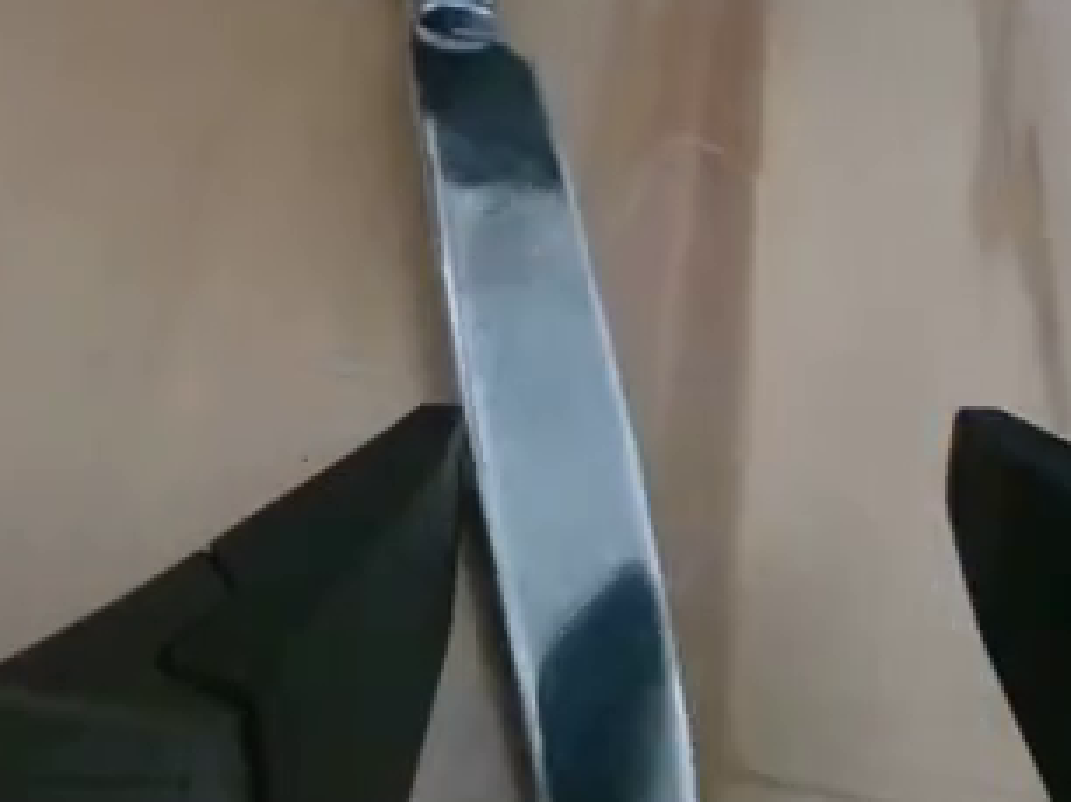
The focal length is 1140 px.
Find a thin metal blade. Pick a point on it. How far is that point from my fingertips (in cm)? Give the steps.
Where the fingertips would meet: pixel (703, 448), depth ≈ 10.9 cm
Thin metal blade: pixel (537, 372), depth ≈ 10.9 cm
Forward = object depth − fingertip depth = 10.9 − 10.9 = 0.0 cm
Right of the fingertips ≈ -1.6 cm
Down from the fingertips ≈ -0.7 cm
Straight-line distance = √(forward² + right² + down²) = √(0.0² + (-1.6)² + (-0.7)²) = 1.7 cm
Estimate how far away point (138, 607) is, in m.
0.07
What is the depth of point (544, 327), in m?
0.11
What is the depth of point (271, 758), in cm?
6.1
